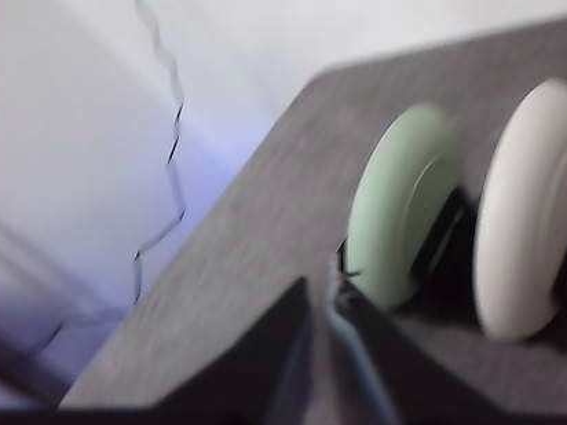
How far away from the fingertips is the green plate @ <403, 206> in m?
0.377 metres.

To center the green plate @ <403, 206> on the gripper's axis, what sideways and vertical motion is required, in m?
0.065 metres to the right, 0.136 metres down.

